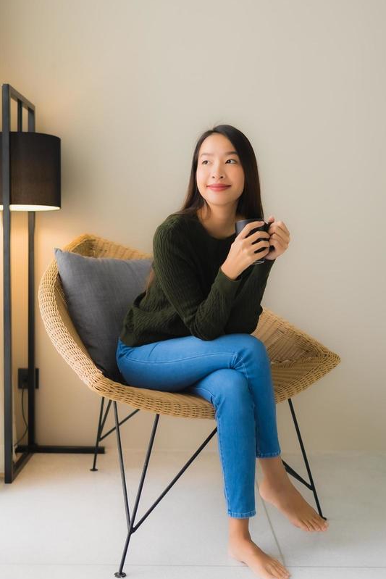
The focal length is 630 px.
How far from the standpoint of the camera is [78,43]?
2446 mm

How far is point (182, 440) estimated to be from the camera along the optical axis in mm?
2606

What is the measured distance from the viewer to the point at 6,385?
7.34 ft

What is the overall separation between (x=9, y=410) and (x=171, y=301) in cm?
84

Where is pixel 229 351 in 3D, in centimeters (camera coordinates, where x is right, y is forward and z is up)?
(10, 173, -17)

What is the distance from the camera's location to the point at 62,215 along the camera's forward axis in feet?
8.24

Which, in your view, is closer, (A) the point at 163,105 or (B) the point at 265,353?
(B) the point at 265,353

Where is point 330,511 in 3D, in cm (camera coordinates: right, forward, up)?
(44, 204, -72)

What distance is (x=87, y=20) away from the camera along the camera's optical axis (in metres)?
2.44

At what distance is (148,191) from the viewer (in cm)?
252

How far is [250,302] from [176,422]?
3.08ft

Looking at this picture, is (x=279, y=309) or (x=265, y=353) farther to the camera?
(x=279, y=309)

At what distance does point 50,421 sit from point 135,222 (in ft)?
2.94

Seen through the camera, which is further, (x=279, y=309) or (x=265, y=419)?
(x=279, y=309)

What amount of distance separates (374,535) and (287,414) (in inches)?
30.3

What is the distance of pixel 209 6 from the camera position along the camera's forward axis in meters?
2.44

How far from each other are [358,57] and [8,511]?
2084mm

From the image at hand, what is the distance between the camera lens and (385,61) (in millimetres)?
2469

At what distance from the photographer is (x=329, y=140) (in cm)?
250

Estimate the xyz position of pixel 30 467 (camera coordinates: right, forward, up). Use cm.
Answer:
(-62, 237, -67)

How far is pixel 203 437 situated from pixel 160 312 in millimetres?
907
